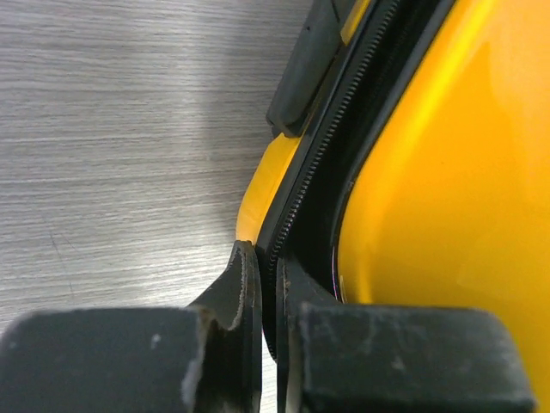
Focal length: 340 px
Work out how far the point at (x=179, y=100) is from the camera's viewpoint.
Roughly 21.5 cm.

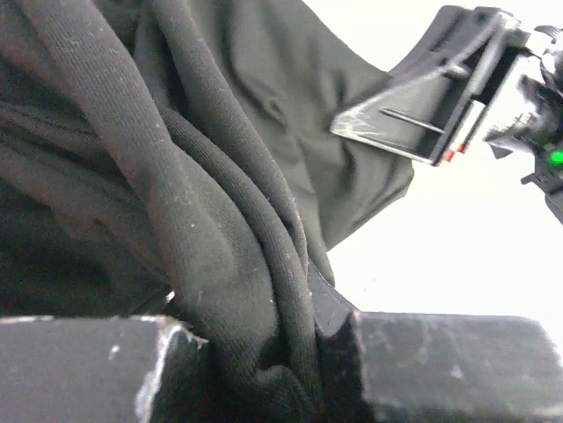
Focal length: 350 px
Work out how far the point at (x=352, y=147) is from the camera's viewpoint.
Roughly 23.7 cm.

